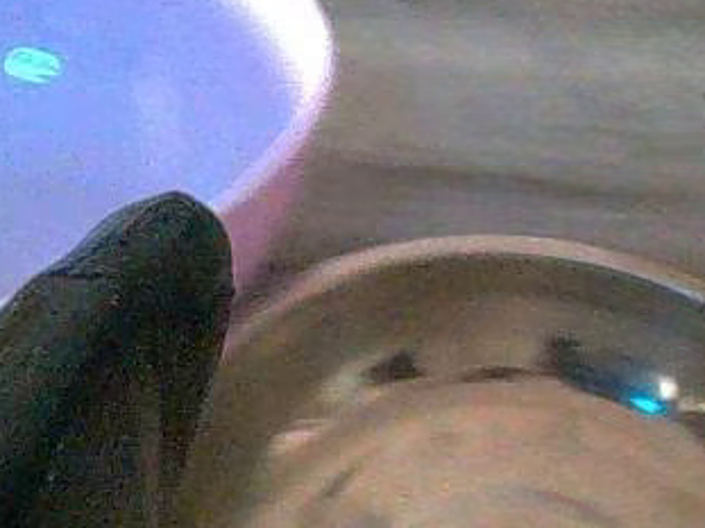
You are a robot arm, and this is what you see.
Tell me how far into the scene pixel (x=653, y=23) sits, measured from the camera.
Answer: About 319 mm from the camera.
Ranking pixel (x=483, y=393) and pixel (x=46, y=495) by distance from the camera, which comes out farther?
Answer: Pixel (x=483, y=393) sits farther back.
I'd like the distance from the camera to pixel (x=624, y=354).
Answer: It's roughly 181 mm from the lens.
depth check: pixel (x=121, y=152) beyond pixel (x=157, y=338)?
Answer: Yep.
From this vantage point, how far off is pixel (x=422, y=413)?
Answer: Roughly 177 mm.
